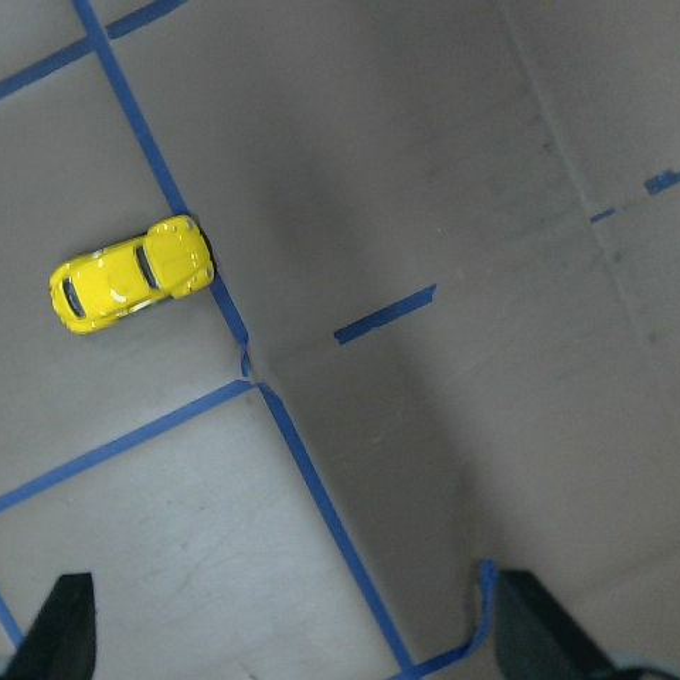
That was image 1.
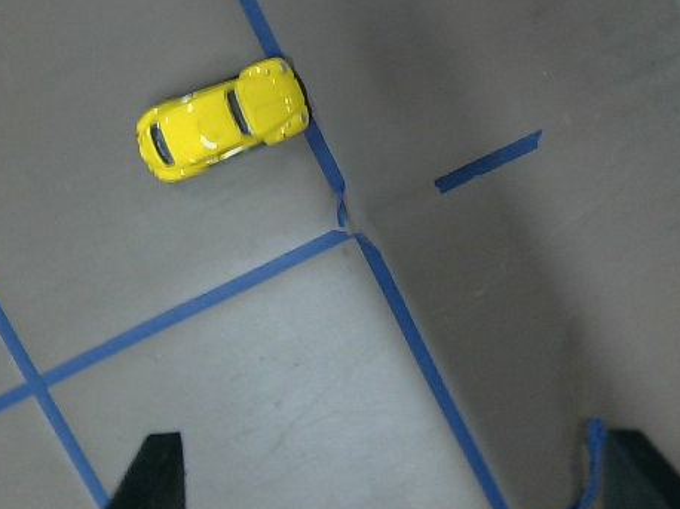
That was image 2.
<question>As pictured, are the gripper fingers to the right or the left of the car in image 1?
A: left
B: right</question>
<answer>B</answer>
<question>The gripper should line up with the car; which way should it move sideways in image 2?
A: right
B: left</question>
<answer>B</answer>
